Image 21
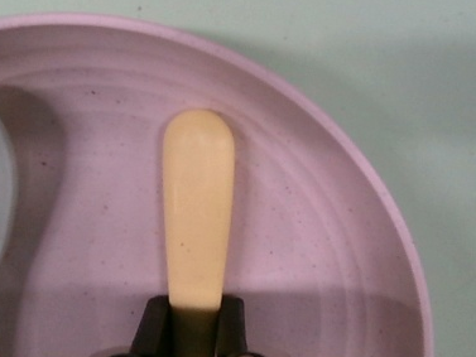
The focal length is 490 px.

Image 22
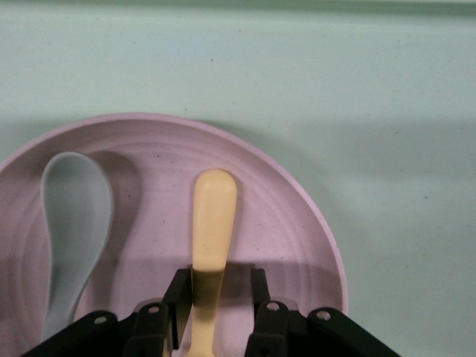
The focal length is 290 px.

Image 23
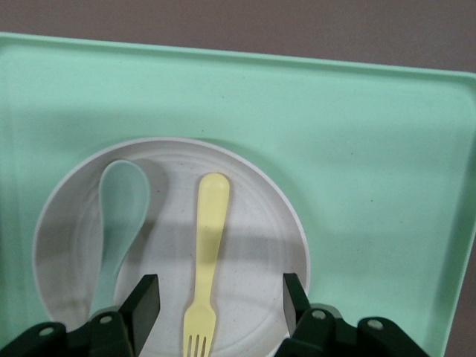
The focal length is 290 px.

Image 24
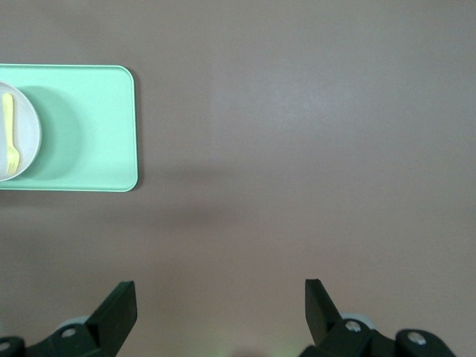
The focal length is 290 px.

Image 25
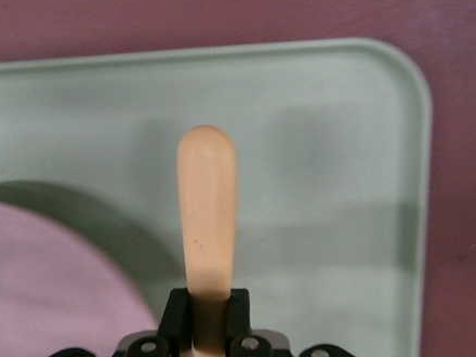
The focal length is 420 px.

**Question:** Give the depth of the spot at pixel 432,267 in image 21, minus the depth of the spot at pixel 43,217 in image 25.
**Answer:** -45 mm.

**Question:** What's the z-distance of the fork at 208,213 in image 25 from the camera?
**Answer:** Roughly 137 mm.

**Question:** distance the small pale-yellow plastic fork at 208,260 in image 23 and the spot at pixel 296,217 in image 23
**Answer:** Roughly 76 mm.

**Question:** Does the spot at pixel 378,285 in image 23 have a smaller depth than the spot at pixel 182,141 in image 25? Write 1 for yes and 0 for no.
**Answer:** 0

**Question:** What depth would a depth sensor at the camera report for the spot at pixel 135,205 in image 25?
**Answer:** Roughly 215 mm.

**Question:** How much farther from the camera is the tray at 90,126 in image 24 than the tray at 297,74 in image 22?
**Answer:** 467 mm.

